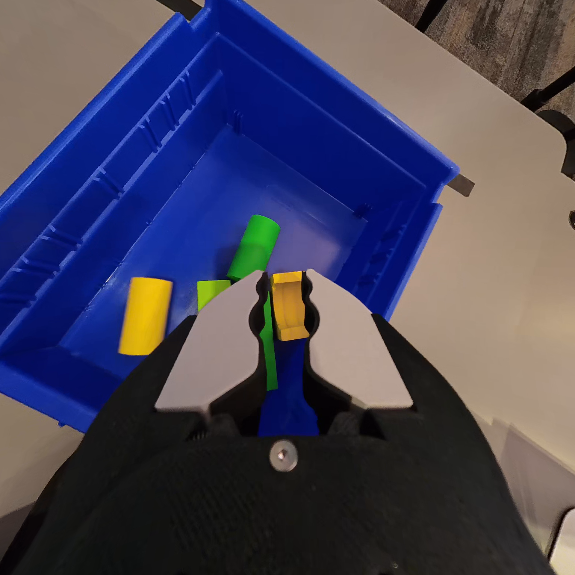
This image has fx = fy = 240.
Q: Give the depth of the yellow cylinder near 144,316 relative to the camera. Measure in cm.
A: 18.8 centimeters
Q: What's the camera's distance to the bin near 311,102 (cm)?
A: 19.1 centimeters
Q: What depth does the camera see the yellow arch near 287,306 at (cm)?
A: 22.7 centimeters
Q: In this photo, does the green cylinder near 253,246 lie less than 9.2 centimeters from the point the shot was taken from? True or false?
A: False
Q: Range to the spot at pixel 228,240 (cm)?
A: 24.0 centimeters
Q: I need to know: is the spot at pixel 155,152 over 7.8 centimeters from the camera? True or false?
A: True
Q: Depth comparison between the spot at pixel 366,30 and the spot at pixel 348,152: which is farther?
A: The spot at pixel 366,30
